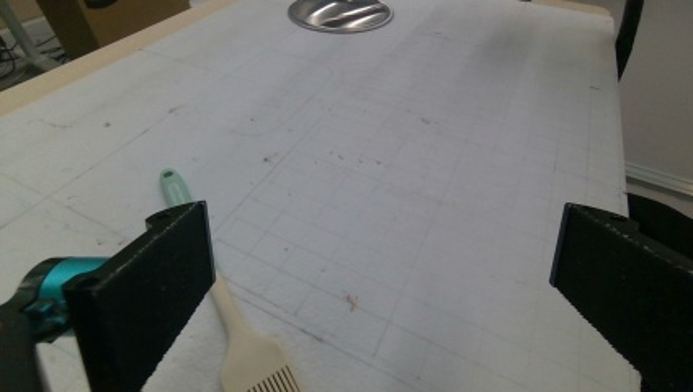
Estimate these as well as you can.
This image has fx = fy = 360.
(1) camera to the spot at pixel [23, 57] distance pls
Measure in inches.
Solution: 63.8
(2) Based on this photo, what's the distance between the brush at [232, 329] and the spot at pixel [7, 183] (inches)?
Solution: 8.6
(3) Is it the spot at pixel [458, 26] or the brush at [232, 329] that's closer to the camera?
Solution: brush at [232, 329]
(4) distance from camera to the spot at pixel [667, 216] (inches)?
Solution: 14.7
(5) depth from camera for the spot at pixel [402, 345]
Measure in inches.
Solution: 7.3
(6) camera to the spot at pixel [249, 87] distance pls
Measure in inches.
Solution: 14.1
